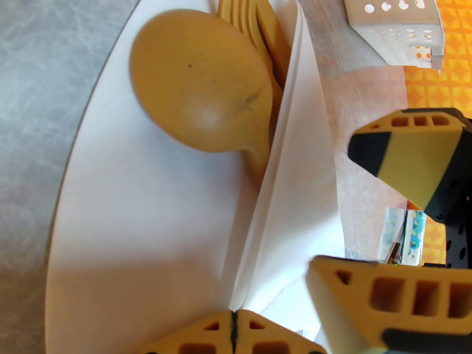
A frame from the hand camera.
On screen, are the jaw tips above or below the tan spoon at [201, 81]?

below

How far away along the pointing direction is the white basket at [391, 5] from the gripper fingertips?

122 mm

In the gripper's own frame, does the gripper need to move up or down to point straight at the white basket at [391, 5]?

up

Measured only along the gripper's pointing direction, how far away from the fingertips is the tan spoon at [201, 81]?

6 mm

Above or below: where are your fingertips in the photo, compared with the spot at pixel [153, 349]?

above

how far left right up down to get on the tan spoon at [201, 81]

0 mm left; 75 mm up

